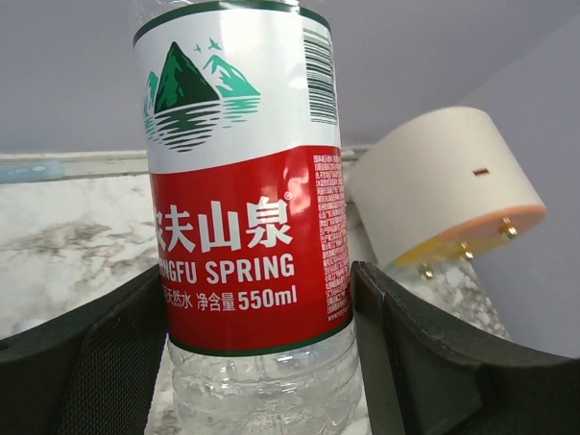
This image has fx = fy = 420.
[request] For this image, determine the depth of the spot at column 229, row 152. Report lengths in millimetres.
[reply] Approx. 105 millimetres.
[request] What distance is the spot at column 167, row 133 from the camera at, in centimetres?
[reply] Approx. 10.9 centimetres.
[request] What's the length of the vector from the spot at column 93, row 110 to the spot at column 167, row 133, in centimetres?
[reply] Approx. 43.0 centimetres.
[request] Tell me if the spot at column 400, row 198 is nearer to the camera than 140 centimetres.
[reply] Yep.
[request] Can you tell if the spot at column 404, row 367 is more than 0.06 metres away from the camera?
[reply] Yep.
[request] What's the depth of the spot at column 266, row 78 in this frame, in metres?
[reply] Approx. 0.105 metres.
